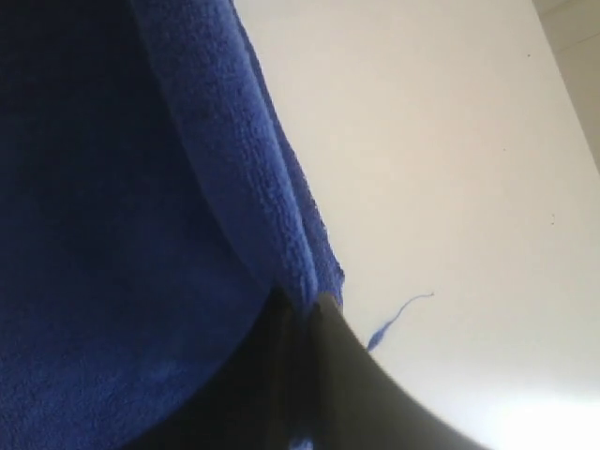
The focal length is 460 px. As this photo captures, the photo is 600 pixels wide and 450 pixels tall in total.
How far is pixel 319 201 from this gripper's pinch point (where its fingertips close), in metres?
0.09

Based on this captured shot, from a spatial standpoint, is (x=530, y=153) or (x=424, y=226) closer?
(x=424, y=226)

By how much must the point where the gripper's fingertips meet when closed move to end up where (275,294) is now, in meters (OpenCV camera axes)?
(-0.005, -0.010, -0.008)

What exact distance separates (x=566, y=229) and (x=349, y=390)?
0.30 metres

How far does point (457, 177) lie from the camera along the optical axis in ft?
0.87

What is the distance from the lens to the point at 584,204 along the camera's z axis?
0.34 metres

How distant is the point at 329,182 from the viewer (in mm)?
211

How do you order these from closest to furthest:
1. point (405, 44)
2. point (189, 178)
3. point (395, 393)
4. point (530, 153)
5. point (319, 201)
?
point (395, 393) < point (189, 178) < point (319, 201) < point (405, 44) < point (530, 153)

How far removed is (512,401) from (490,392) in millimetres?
19

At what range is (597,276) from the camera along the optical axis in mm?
330

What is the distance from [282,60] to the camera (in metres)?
0.21

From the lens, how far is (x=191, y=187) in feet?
0.53

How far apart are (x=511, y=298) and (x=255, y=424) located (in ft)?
0.80

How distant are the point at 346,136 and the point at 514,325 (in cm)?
14.8

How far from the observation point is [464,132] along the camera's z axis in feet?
0.91

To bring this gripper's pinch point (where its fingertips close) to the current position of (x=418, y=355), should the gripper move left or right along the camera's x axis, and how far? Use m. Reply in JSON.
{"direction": "right", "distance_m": 0.057}

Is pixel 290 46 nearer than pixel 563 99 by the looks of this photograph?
Yes

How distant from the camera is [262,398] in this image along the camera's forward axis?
0.07 metres

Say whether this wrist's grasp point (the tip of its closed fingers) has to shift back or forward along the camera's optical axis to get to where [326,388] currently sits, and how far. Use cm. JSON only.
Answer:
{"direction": "back", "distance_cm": 4.5}

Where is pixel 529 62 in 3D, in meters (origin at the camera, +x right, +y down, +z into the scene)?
(0.167, -0.104, 0.339)

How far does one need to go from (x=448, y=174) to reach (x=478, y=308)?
2.94 inches

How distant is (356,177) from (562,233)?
0.586 feet

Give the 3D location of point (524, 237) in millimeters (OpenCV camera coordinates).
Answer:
(140, 20, 289)

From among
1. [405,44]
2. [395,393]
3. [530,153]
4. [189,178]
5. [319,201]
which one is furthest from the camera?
[530,153]

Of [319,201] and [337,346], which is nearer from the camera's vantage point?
[337,346]

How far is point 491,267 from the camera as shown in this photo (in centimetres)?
26.4

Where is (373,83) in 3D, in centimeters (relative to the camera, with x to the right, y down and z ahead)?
(3.9, -6.3, 24.1)
